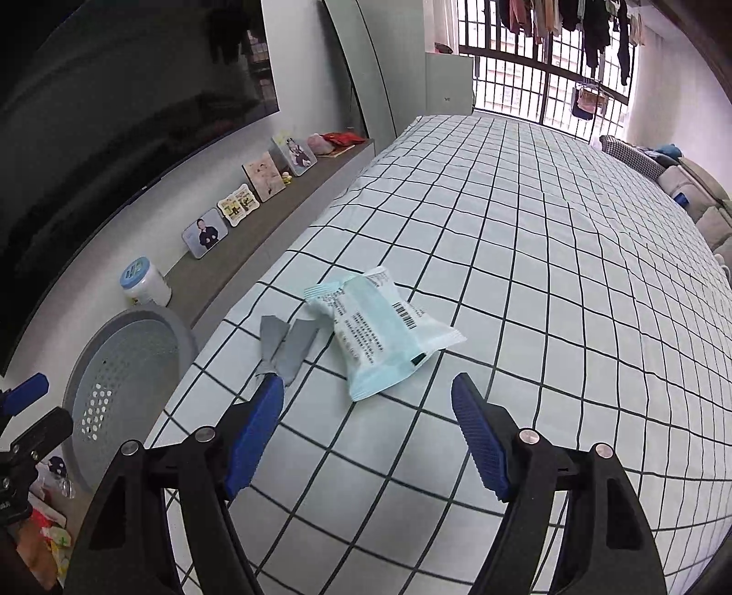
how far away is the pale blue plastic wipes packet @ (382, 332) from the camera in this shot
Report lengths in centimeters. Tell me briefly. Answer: The pale blue plastic wipes packet @ (382, 332) is at a depth of 16.2 cm.
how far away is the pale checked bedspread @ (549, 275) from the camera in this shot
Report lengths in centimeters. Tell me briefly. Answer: The pale checked bedspread @ (549, 275) is at a depth of 22.9 cm.
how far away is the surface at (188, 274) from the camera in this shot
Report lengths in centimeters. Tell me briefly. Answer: The surface at (188, 274) is at a depth of 82.4 cm.
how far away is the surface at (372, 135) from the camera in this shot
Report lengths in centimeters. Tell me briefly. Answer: The surface at (372, 135) is at a depth of 157.3 cm.
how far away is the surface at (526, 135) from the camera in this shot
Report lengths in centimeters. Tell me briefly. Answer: The surface at (526, 135) is at a depth of 54.0 cm.
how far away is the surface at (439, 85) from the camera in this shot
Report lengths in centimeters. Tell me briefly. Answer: The surface at (439, 85) is at a depth of 145.9 cm.
